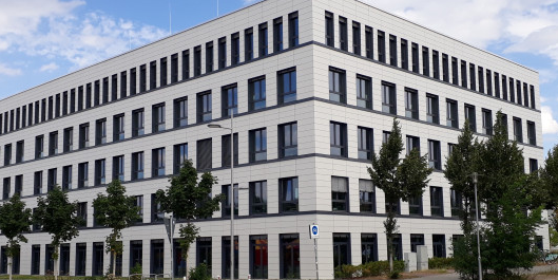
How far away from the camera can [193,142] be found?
5118 cm

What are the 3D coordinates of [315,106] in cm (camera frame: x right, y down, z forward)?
(224, -205, 4335)

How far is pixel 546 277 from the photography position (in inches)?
1371

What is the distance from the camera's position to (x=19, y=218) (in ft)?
166

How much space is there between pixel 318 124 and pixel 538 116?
31936 millimetres

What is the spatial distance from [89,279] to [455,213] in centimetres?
2728

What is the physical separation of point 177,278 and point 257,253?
6.18 meters

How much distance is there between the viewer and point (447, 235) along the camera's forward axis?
173 ft

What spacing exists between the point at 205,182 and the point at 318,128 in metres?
8.38

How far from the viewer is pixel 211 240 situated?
160 ft

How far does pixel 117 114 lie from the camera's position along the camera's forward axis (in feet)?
193

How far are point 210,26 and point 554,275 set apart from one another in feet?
92.8

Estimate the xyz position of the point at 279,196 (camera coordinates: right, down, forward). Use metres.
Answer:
(0.00, 3.50, 44.90)

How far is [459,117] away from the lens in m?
55.7

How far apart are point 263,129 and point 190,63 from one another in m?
9.36

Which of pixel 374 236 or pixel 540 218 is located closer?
pixel 540 218

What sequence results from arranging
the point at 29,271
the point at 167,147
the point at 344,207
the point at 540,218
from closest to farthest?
the point at 540,218, the point at 344,207, the point at 167,147, the point at 29,271

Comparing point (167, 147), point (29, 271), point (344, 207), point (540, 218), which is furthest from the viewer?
point (29, 271)

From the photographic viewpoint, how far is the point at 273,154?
45.6m

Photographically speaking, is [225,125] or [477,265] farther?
[225,125]

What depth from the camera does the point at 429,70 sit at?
53414mm

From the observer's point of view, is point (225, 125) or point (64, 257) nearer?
point (225, 125)

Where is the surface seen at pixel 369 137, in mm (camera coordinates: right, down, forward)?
(6022, -146, 47534)
